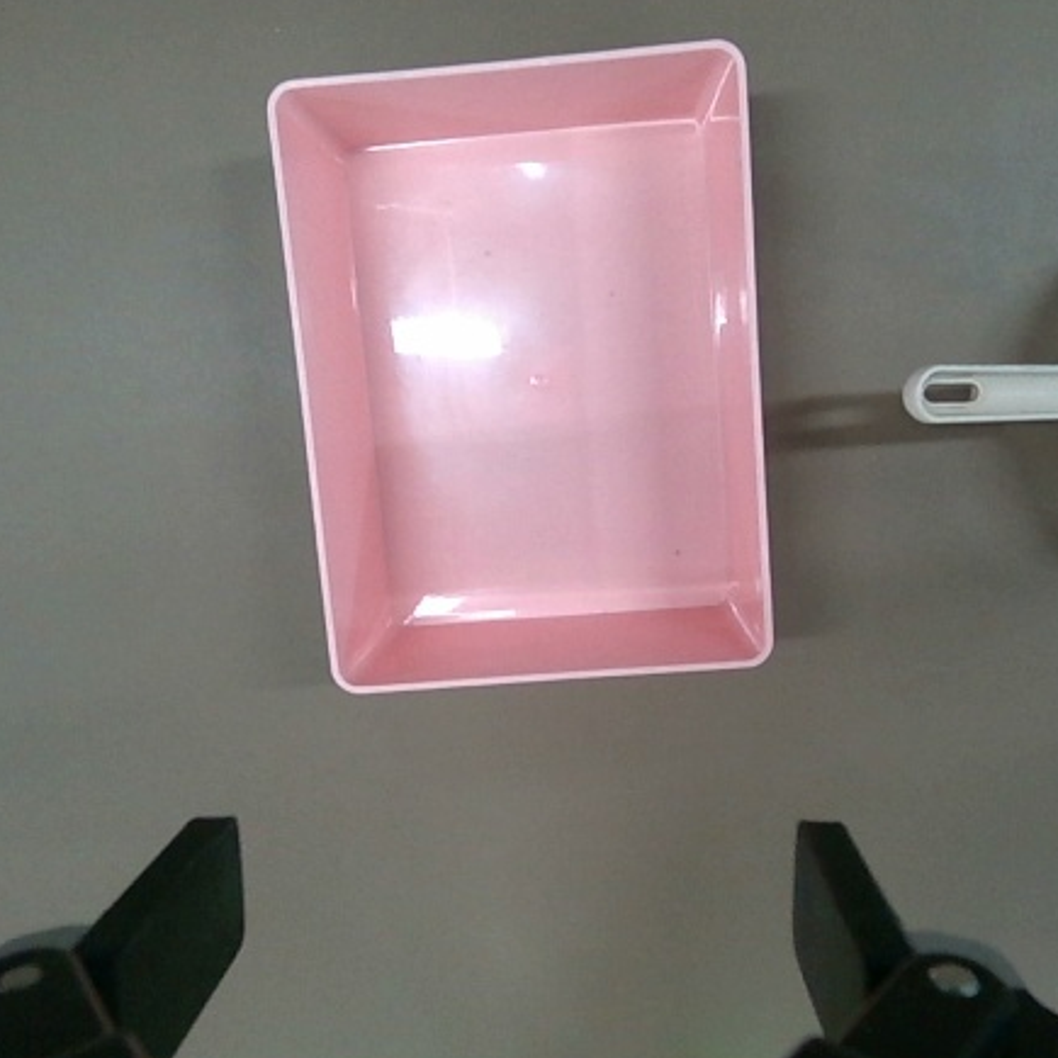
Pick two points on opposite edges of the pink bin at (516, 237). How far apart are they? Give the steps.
Physical size ≈ 32.2 cm
Edge pixels: (503, 63), (559, 676)
Apparent size = √((559 - 503)² + (676 - 63)²) = 616 px
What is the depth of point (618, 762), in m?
0.62
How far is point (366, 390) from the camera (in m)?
0.59
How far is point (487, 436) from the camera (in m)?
0.60
